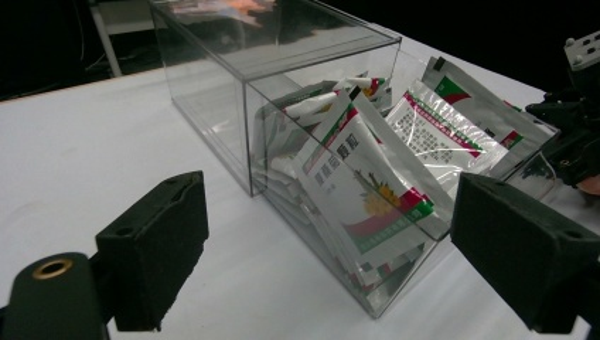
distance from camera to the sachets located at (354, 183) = 155 mm
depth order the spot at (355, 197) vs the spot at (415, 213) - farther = the spot at (355, 197)
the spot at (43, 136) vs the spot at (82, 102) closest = the spot at (43, 136)
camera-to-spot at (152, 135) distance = 311 mm
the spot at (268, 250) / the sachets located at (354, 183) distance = 102 mm
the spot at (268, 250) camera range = 226 mm
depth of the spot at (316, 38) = 331 mm
